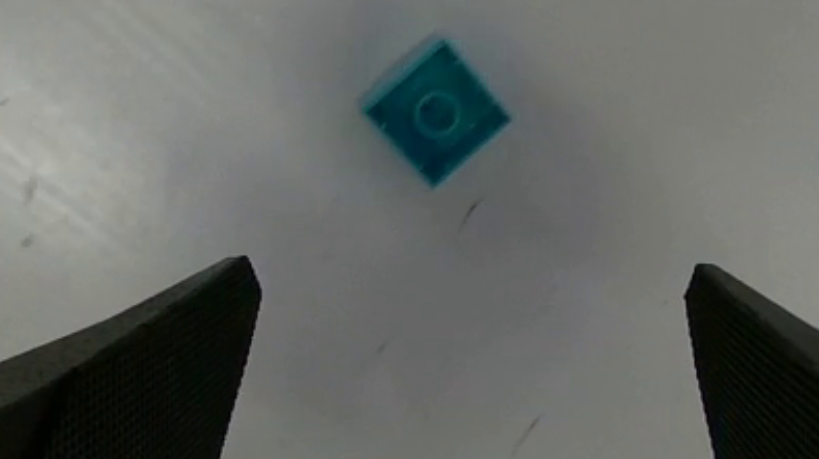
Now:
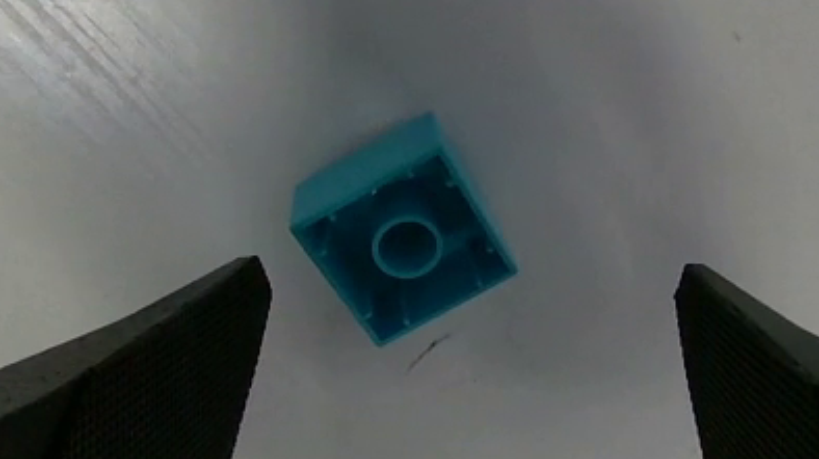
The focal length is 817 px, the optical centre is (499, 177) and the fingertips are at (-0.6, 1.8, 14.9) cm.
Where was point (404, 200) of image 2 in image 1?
[429, 81]
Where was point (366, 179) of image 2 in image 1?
[402, 77]
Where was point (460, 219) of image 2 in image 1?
[470, 91]
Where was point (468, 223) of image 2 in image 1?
[475, 92]
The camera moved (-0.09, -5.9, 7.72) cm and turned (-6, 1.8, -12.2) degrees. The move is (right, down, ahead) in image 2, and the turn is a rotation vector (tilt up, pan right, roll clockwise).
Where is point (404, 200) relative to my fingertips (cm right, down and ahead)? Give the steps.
Match in image 1: (429, 81)
Lens distortion: small
Corrected for the turn = (429, 81) rotated by (6, -1.8, 12.2) degrees = (433, -23)
Shift in y = -23 − 200 = -223 px
Pixels from centre = -23 − 177 = -200 px
Depth = (focal length × move down − pixels from centre × move ahead) / shift = (817 × (-5.9) − (-200) × 7.72) / (-223) = (-4820.3 − (-1544)) / (-223) = -3276.3 / (-223) = 14.7 cm
Right of the camera = (x − centre x) × depth / focal length = (404 − 499) × 14.7 / 817 = -1.7 cm
Down from the camera = (y − centre y) × depth / focal length = (200 − 177) × 14.7 / 817 = 0.4 cm
Offset = (right, down, depth) − fingertips = (-1.7, 0.4, 14.7) − (-0.6, 1.8, 14.9) = (-1.1, -1.4, -0.2) cm
Would the fingertips close on that exact spot? maybe
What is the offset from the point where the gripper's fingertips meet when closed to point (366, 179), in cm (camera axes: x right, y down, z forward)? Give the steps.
Match in image 1: (402, 77)
Lens distortion: small
Corrected for the turn = (402, 77) rotated by (6, -1.8, 12.2) degrees = (407, -33)
Shift in y = -33 − 179 = -212 px
Pixels from centre = -33 − 177 = -210 px
Depth = (focal length × move down − pixels from centre × move ahead) / shift = (817 × (-5.9) − (-210) × 7.72) / (-212) = (-4820.3 − (-1621.2)) / (-212) = -3199.1 / (-212) = 15.1 cm
Right of the camera = (x − centre x) × depth / focal length = (366 − 499) × 15.1 / 817 = -2.5 cm
Down from the camera = (y − centre y) × depth / focal length = (179 − 177) × 15.1 / 817 = 0.0 cm
Offset = (right, down, depth) − fingertips = (-2.5, 0.0, 15.1) − (-0.6, 1.8, 14.9) = (-1.9, -1.8, 0.2) cm
Would the fingertips close on that exact spot? maybe
